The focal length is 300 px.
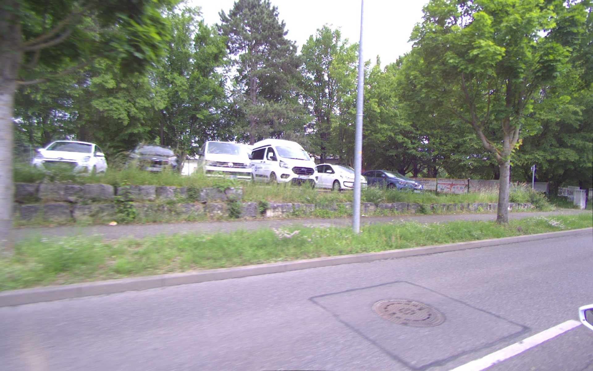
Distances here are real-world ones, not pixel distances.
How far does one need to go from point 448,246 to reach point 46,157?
12.3m

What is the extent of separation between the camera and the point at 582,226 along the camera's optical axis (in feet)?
40.7

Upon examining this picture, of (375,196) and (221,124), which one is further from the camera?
(221,124)

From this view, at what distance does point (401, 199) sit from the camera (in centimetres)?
1431

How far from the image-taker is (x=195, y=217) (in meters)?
9.14

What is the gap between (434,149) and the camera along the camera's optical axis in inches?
1129

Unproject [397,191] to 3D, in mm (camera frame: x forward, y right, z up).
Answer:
(14146, 4586, -172)

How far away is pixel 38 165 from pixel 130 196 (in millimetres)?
2485

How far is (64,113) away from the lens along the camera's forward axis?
73.3ft

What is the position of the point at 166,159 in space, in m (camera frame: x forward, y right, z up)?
(9.84, -4.27, 0.89)

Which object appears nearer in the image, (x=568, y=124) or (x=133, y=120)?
(x=133, y=120)

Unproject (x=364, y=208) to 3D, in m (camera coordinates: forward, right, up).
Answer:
(12.67, 2.75, -0.82)

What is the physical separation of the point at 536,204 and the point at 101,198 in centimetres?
2389

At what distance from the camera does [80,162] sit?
33.2 feet

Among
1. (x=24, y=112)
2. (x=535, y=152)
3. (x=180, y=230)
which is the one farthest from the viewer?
(x=535, y=152)

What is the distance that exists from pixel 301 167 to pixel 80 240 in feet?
28.4

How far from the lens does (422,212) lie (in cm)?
1347

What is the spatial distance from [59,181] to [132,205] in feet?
6.46

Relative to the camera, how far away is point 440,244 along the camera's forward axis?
24.9 ft

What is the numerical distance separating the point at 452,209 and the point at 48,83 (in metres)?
15.7

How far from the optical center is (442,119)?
496 inches

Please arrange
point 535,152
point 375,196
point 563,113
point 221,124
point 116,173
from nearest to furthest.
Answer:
point 116,173
point 375,196
point 563,113
point 535,152
point 221,124

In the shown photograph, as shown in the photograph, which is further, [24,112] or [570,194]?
[570,194]
